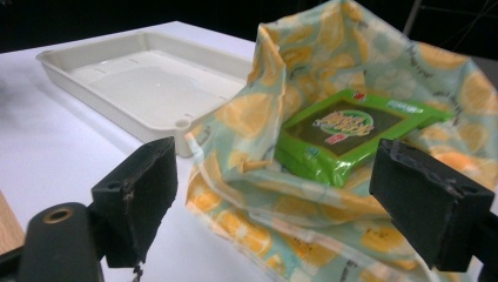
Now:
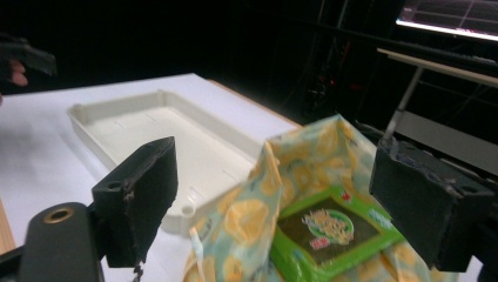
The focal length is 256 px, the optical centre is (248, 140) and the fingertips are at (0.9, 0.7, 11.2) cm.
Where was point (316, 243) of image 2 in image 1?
[332, 139]
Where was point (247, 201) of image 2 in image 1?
[247, 96]
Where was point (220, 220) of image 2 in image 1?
[219, 123]
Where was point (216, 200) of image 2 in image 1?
[212, 112]
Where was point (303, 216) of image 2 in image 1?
[314, 121]
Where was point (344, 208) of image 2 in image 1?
[359, 106]
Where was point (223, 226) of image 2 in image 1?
[222, 121]
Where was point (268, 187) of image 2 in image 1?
[269, 78]
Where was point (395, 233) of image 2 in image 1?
[421, 115]
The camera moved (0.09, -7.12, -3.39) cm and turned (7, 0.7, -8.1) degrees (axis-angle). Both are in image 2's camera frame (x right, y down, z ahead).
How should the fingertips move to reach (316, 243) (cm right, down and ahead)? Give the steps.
Match in image 1: (332, 139)
Lens distortion: small
With the camera's turn undone = (332, 139) rotated by (-7, -0.7, 8.1) degrees = (326, 182)
Shift in y = 182 - 243 = -61 px
Pixels from centre = 182 - 140 = 42 px
Depth = (focal length · move down - pixels from centre · move ahead) / shift = (256 · (-7.12) - 42 · (-3.39)) / (-61) = (-1822.72 - (-142.38)) / (-61) = -1680.34 / (-61) = 27.5 cm
Right of the camera ≈ 7.4 cm
Down from the camera ≈ 11.2 cm
From the fingertips = (right, down, depth) - fingertips = (7.4, 11.2, 27.5) - (0.9, 0.7, 11.2) = (6.5, 10.5, 16.3) cm
Between the fingers? no
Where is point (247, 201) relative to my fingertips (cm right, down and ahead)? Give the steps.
Match in image 1: (247, 96)
Lens distortion: small
With the camera's turn undone = (247, 96) rotated by (-7, -0.7, 8.1) degrees = (248, 128)
Shift in y = 128 - 201 = -73 px
Pixels from centre = 128 - 140 = -12 px
Depth = (focal length · move down - pixels from centre · move ahead) / shift = (256 · (-7.12) - (-12) · (-3.39)) / (-73) = (-1822.72 - 40.68) / (-73) = -1863.4 / (-73) = 25.5 cm
Right of the camera = (x - centre x) · depth / focal length = (247 - 248) · 25.5 / 256 = -0.1 cm
Down from the camera = (y - centre y) · depth / focal length = (201 - 140) · 25.5 / 256 = 6.1 cm
From the fingertips = (right, down, depth) - fingertips = (-0.1, 6.1, 25.5) - (0.9, 0.7, 11.2) = (-1.0, 5.4, 14.3) cm
Between the fingers? no
